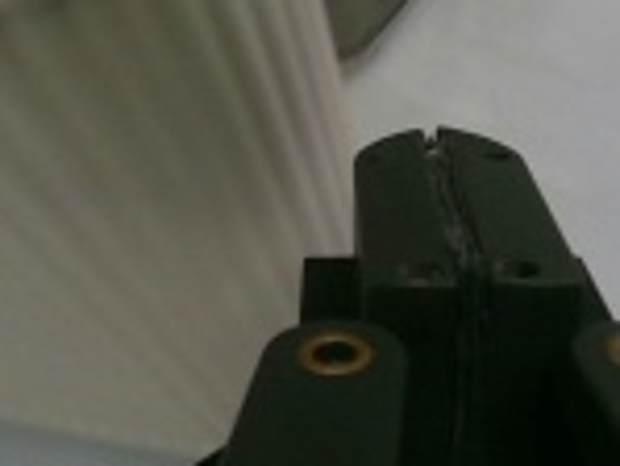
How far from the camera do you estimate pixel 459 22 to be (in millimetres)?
199

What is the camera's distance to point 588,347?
7.2 centimetres

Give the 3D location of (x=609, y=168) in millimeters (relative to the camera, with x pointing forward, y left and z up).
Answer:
(176, -59, 13)

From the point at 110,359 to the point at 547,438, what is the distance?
0.245 ft

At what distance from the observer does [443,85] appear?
0.193 metres

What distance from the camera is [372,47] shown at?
0.200m

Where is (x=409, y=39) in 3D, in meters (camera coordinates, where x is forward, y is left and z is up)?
(0.200, -0.023, 0.044)

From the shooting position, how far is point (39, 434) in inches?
6.79

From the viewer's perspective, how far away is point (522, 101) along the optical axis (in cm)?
18.7

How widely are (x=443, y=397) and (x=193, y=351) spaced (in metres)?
0.053

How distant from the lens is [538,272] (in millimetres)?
78

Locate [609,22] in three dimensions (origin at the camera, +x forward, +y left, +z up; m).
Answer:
(0.192, -0.066, 0.046)

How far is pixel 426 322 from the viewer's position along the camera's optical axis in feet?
0.256

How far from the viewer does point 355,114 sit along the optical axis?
0.193 m
